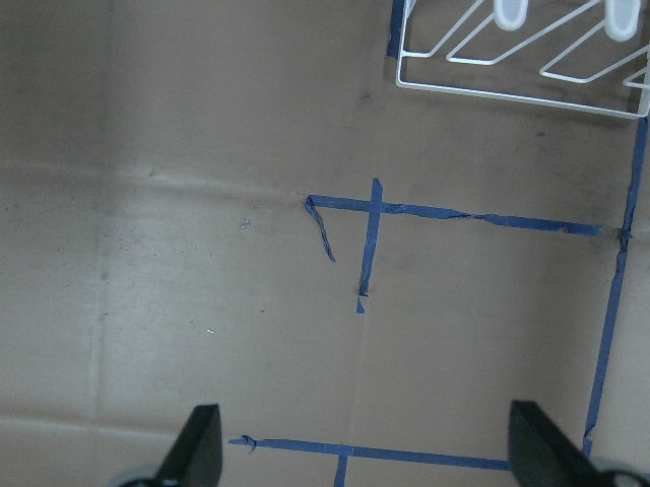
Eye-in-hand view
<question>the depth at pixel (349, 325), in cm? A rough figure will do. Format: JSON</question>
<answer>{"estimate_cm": 45}</answer>
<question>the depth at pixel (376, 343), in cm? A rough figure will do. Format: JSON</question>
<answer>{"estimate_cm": 45}</answer>
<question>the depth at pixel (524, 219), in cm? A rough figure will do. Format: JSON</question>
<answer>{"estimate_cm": 44}</answer>
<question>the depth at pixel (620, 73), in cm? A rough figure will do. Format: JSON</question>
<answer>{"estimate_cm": 43}</answer>
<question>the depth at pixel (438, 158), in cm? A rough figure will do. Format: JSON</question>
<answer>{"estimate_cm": 44}</answer>
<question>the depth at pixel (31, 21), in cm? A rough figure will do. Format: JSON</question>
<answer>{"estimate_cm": 42}</answer>
